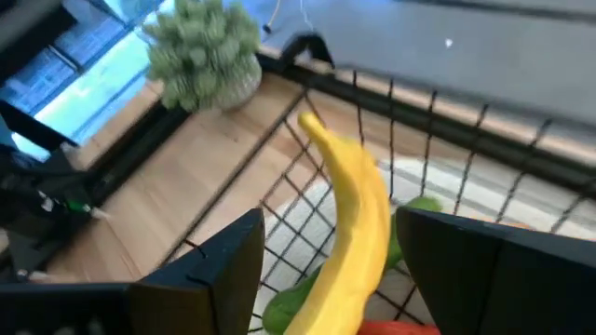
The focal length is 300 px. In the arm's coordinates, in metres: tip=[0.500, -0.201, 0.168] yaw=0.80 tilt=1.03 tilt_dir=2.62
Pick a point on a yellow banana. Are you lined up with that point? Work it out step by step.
Yellow banana: pixel (358, 214)
Going straight down, the gripper lands at: (398, 307)
Error right in the picture ~ -0.008 m
Error up in the picture ~ 0.045 m
Picture right, in the arm's axes = (cos(yaw), sin(yaw)) = (cos(0.80), sin(0.80)) = (0.697, 0.717)
Picture up, in the arm's axes = (-sin(yaw), cos(yaw)) = (-0.717, 0.697)
Move = error right * picture right + error up * picture up = -0.008 * (0.697, 0.717) + 0.045 * (-0.717, 0.697) = (-0.038, 0.026) m
Goal = tip + move = (0.500, -0.201) + (-0.038, 0.026) = (0.462, -0.175) m
Length of the move = sqrt((-0.038)**2 + 0.026**2) = 0.046 m
Lined up (within 0.02 m)? 0.046 >= 0.02, so no
